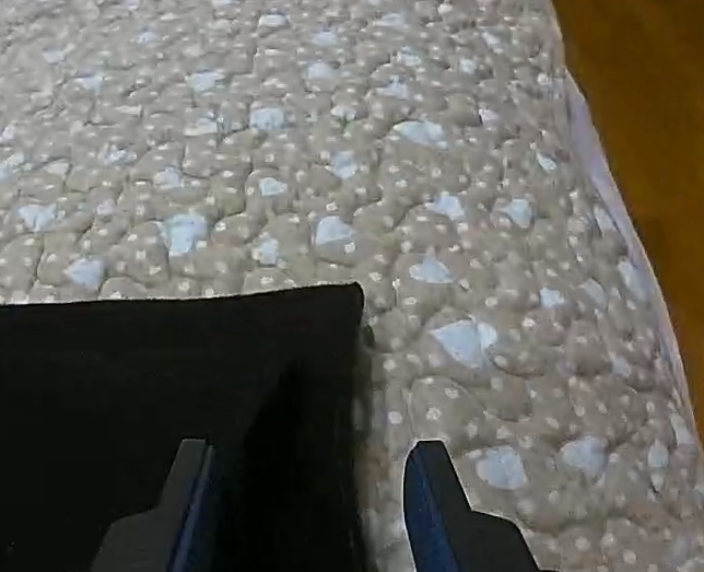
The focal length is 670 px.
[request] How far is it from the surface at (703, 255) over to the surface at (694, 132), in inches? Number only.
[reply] 13.8
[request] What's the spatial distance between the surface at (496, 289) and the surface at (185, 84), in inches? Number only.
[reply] 6.5
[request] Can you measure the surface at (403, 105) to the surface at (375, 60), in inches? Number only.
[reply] 1.5
